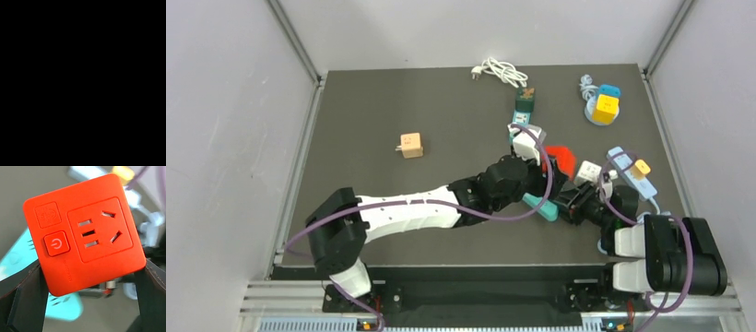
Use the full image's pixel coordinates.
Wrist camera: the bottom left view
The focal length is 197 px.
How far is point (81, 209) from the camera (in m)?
0.110
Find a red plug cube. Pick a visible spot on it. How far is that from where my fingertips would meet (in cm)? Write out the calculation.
Where the fingertips would meet: pixel (92, 259), depth: about 14.9 cm
Red plug cube: pixel (84, 240), depth: about 10.9 cm
Forward = object depth - fingertip depth = 10.9 - 14.9 = -4.0 cm
Right of the fingertips: about -0.5 cm
Down from the fingertips: about -1.6 cm
Total distance = sqrt(forward^2 + right^2 + down^2) = sqrt((-4.0)^2 + (-0.5)^2 + (-1.6)^2) = 4.3 cm
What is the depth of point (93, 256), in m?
0.110
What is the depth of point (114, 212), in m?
0.112
